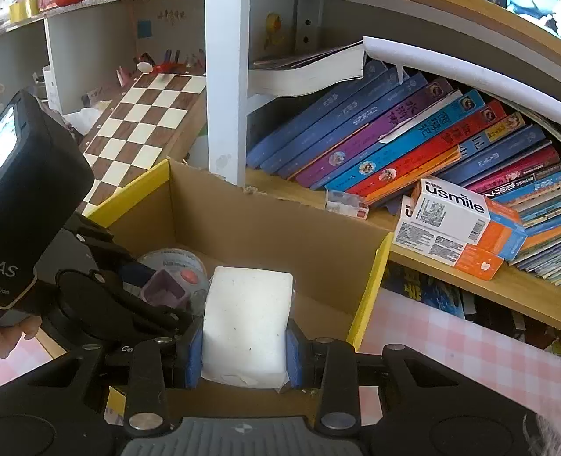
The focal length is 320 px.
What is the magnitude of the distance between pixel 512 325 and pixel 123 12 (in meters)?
0.980

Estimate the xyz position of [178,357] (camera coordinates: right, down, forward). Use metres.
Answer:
(-0.030, 0.038, 0.089)

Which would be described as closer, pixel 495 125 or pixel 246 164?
pixel 495 125

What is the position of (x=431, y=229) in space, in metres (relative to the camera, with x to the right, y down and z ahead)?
(0.173, 0.000, 0.345)

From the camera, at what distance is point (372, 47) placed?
234mm

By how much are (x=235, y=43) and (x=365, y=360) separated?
295 millimetres

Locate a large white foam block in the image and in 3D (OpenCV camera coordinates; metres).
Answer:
(248,324), at (-0.012, 0.038, 0.125)

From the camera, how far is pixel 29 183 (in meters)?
0.079

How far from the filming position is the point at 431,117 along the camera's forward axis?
33.3 cm

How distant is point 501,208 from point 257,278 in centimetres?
34.0

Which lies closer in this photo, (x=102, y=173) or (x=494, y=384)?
(x=494, y=384)

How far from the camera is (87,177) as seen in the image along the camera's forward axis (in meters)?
0.096

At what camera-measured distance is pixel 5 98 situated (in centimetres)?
62.6

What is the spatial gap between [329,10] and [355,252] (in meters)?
0.430

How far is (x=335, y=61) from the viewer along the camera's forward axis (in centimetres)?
29.9

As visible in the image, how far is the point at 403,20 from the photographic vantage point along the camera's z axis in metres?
0.425

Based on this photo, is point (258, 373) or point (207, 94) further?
point (207, 94)

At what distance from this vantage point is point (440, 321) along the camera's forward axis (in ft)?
1.133
